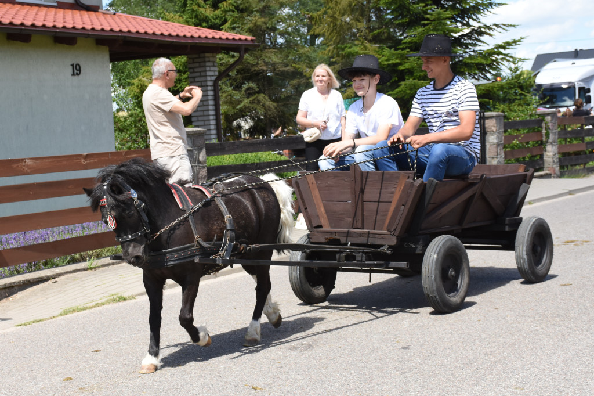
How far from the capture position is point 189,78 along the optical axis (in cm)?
1969

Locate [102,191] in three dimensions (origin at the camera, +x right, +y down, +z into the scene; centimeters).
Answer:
(-130, -4, 454)

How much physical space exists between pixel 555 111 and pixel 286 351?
51.8 ft

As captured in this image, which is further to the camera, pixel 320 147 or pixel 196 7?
pixel 196 7

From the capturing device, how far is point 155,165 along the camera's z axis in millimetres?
5020

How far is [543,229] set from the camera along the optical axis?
6.93 metres

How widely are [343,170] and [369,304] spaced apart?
133 centimetres

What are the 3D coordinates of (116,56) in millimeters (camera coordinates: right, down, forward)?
(-4933, -3868, 18500)

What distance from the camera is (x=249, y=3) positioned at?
1378 inches

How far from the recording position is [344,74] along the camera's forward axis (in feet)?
22.5

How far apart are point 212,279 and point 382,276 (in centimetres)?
213

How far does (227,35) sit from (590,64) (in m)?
22.4

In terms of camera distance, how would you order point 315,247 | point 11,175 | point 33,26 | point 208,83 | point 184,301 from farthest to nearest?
point 208,83 → point 33,26 → point 11,175 → point 315,247 → point 184,301

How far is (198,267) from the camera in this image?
5062 millimetres

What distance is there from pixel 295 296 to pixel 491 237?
2.13 m

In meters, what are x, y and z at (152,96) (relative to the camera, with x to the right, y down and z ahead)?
(-1.54, -1.08, 7.21)

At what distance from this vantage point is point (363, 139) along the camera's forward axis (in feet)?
21.1

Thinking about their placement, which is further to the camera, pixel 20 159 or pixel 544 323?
pixel 20 159

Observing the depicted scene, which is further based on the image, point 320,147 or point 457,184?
point 320,147

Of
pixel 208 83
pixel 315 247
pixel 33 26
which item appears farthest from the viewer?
pixel 208 83

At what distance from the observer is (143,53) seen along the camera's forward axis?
18141 mm

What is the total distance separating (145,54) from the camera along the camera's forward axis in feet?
60.1

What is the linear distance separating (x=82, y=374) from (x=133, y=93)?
88.4 ft
